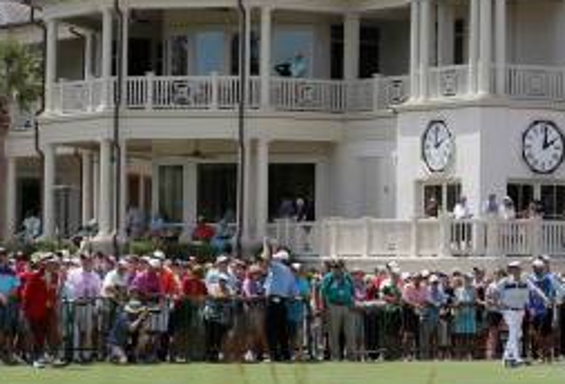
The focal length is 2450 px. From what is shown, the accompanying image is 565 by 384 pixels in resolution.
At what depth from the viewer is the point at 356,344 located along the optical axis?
34.5m

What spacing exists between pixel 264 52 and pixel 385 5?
278cm

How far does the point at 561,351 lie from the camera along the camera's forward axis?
119 ft

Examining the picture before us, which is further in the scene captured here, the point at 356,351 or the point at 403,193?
the point at 403,193

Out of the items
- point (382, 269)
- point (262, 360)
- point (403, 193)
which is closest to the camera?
point (262, 360)

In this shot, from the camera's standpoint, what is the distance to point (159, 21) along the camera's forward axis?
56003 mm

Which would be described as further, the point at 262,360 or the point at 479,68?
the point at 479,68

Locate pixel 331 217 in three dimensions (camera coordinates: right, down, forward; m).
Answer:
(1.04, 0.54, 51.95)

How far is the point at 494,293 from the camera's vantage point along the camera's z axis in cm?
3593

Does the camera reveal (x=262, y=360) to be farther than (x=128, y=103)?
No

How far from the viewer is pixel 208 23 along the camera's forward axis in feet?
180

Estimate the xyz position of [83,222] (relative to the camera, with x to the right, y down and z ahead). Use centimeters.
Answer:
(-461, 70, 5733)

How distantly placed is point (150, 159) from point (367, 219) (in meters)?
10.6

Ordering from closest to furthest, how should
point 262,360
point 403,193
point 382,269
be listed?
point 262,360 → point 382,269 → point 403,193

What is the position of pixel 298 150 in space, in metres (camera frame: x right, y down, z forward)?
(0.34, -0.91, 53.81)

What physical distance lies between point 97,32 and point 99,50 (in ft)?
2.48

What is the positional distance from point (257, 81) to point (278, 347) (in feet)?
62.4

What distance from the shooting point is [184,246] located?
49606 mm

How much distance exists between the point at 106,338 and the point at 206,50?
22620 mm

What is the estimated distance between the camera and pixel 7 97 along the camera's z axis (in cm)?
5982

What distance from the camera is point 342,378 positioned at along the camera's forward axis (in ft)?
90.7

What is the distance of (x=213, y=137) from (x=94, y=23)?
5922mm

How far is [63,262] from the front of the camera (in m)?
35.3
